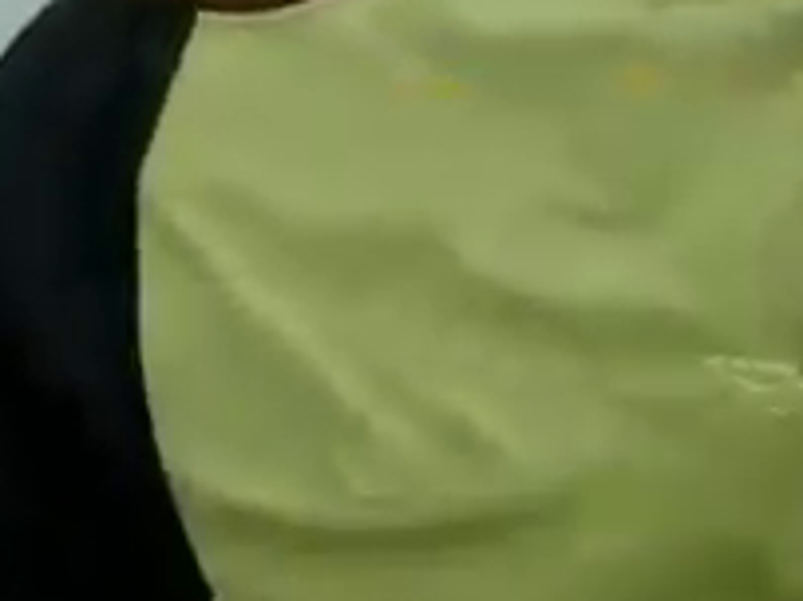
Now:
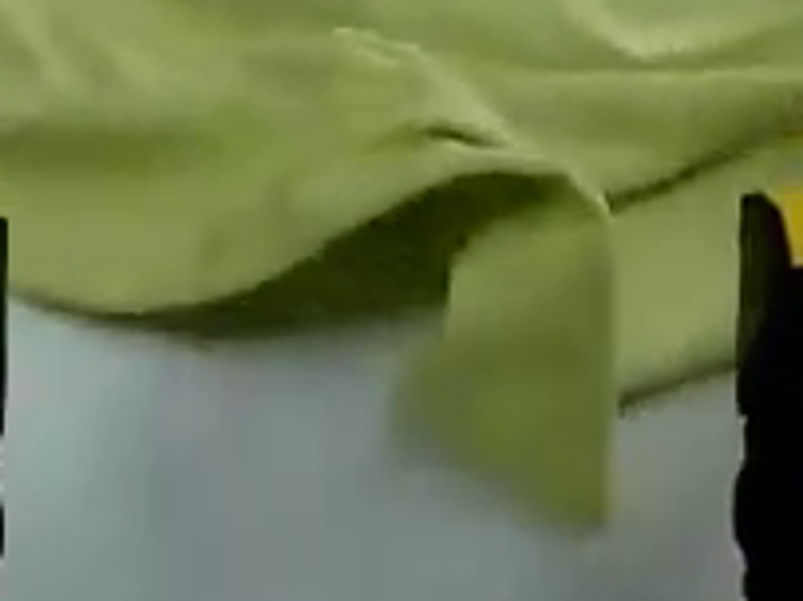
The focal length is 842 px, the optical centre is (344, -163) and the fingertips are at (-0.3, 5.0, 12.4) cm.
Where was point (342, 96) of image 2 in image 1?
[731, 441]
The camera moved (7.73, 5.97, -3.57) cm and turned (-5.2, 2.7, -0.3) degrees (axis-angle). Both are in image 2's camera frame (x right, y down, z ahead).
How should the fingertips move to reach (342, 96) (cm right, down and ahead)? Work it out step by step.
Same point in image 1: (731, 441)
Lens distortion: too large to triangulate
Depth ≈ 19.6 cm
Right of the camera ≈ -0.1 cm
Down from the camera ≈ 6.2 cm
From the fingertips = (right, down, depth) - fingertips = (-0.1, 6.2, 19.6) - (-0.3, 5.0, 12.4) = (0.2, 1.2, 7.2) cm
Is that point where the fingertips would close? no
